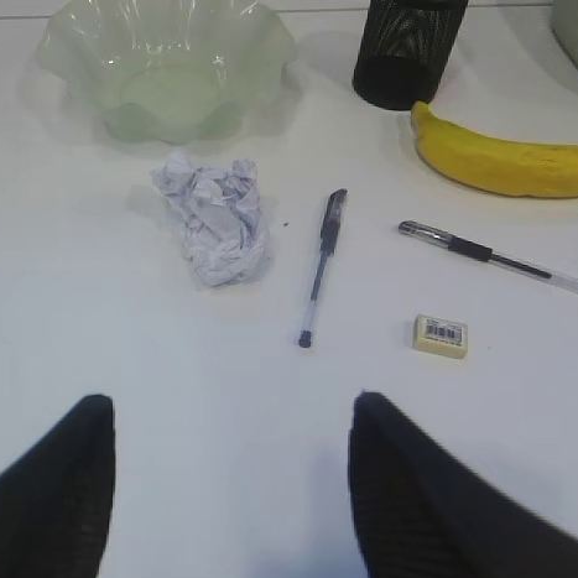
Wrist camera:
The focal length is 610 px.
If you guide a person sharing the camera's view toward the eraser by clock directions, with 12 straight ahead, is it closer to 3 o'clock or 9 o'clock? 3 o'clock
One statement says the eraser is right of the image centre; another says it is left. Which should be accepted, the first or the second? the first
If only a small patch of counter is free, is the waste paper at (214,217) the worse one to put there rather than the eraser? yes
